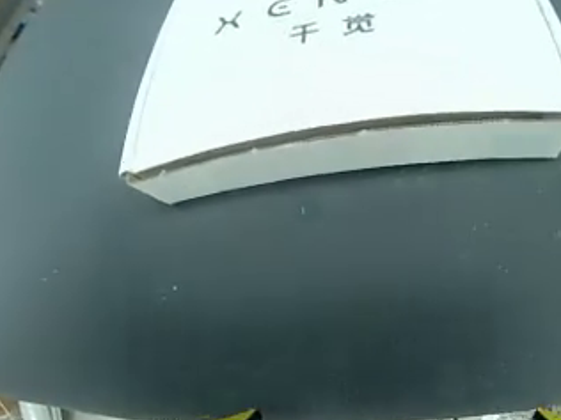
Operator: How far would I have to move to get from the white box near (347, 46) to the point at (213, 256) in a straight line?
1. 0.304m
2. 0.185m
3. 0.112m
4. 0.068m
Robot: 3. 0.112m
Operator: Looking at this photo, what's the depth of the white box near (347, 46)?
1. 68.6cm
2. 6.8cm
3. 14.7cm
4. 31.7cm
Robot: 3. 14.7cm
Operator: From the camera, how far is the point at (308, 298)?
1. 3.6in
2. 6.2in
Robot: 2. 6.2in
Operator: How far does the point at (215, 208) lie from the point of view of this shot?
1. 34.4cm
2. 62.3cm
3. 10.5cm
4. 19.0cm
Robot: 4. 19.0cm
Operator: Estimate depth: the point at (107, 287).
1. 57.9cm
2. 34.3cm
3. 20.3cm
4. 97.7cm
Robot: 3. 20.3cm
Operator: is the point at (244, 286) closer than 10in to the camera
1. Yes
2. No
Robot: 1. Yes
